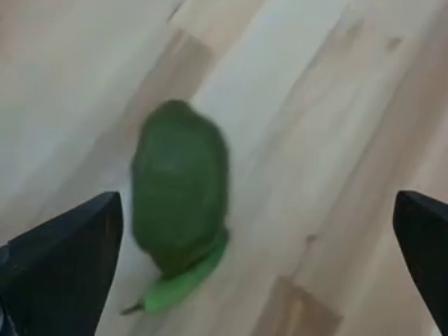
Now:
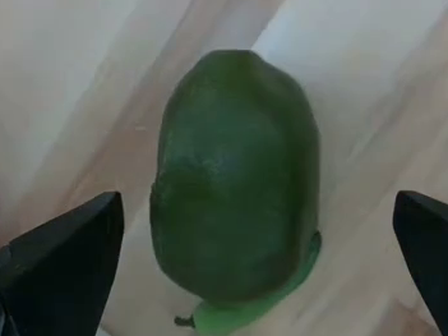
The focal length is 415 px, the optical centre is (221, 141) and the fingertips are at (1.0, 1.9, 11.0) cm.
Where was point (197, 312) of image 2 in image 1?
[148, 292]
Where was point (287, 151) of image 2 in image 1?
[214, 162]
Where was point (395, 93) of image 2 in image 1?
[262, 145]
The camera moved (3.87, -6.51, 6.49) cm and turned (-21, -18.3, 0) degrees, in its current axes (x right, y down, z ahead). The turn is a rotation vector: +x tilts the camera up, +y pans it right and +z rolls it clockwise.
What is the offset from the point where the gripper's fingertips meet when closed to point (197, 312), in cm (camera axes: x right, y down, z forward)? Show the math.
Same point in image 1: (148, 292)
Lens distortion: small
Corrected for the turn = (148, 292) rotated by (21, 18.3, 0) degrees = (284, 132)
Shift in y = 132 − 312 = -180 px
Pixels from centre = 132 − 141 = -9 px
Depth = (focal length × move down − pixels from centre × move ahead) ÷ shift = (415 × (-6.51) − (-9) × 6.49) ÷ (-180) = (-2701.65 − (-58.41)) ÷ (-180) = -2643.24 ÷ (-180) = 14.7 cm
Right of the camera = (x − centre x) × depth ÷ focal length = (197 − 221) × 14.7 ÷ 415 = -0.9 cm
Down from the camera = (y − centre y) × depth ÷ focal length = (312 − 141) × 14.7 ÷ 415 = 6.1 cm
Offset = (right, down, depth) − fingertips = (-0.9, 6.1, 14.7) − (1.0, 1.9, 11.0) = (-1.9, 4.2, 3.7) cm
Between the fingers? no
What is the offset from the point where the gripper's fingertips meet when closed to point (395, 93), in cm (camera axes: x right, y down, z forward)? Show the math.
Same point in image 1: (262, 145)
Lens distortion: small
Corrected for the turn = (262, 145) rotated by (21, 18.3, 0) degrees = (415, -22)
Shift in y = -22 − 93 = -115 px
Pixels from centre = -22 − 141 = -163 px
Depth = (focal length × move down − pixels from centre × move ahead) ÷ shift = (415 × (-6.51) − (-163) × 6.49) ÷ (-115) = (-2701.65 − (-1057.87)) ÷ (-115) = -1643.78 ÷ (-115) = 14.3 cm
Right of the camera = (x − centre x) × depth ÷ focal length = (395 − 221) × 14.3 ÷ 415 = 6.0 cm
Down from the camera = (y − centre y) × depth ÷ focal length = (93 − 141) × 14.3 ÷ 415 = -1.7 cm
Offset = (right, down, depth) − fingertips = (6.0, -1.7, 14.3) − (1.0, 1.9, 11.0) = (5.0, -3.6, 3.3) cm
Between the fingers? no
